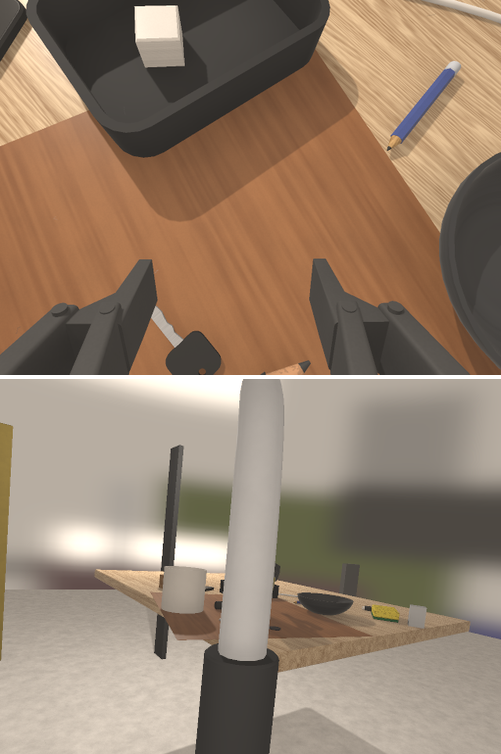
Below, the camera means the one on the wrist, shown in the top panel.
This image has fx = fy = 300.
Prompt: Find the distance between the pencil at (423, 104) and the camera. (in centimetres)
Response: Roughly 21.2 centimeters.

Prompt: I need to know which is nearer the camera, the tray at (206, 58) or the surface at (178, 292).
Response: The surface at (178, 292).

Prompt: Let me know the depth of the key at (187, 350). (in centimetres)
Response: Roughly 16.4 centimeters.

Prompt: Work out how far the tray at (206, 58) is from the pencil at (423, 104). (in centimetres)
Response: Roughly 15.5 centimeters.

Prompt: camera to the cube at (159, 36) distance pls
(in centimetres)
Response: Roughly 18.2 centimeters.

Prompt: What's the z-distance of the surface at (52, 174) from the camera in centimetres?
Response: Roughly 18.4 centimeters.

